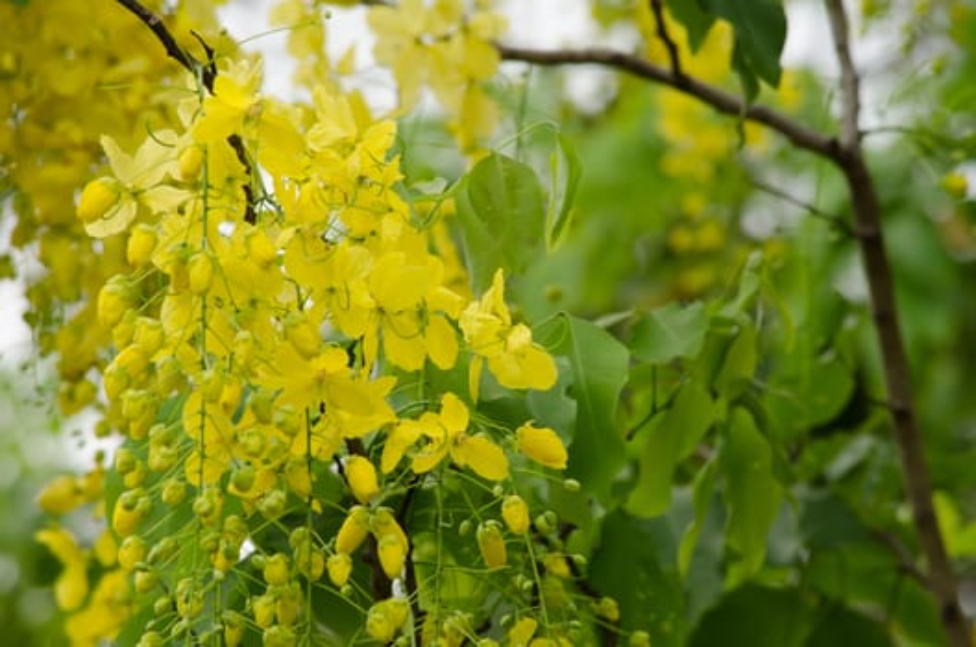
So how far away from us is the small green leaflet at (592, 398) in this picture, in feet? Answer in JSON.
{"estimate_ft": 3.7}
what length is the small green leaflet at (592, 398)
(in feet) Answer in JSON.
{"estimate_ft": 0.3}
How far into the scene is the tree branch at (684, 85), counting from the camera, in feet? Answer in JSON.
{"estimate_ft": 4.6}
